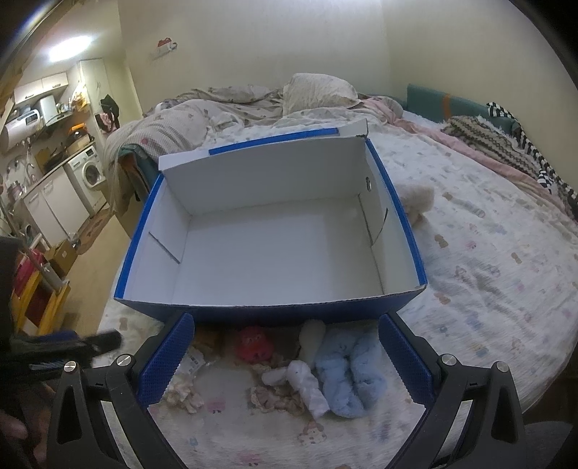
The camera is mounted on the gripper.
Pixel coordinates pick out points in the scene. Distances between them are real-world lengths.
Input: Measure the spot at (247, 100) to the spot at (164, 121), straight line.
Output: 34.8 inches
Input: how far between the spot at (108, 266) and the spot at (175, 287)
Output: 56.9 inches
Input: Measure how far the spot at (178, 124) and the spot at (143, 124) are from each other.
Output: 6.3 inches
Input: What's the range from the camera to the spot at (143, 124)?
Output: 25.2 inches
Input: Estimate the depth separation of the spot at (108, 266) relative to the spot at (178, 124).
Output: 21.6 inches
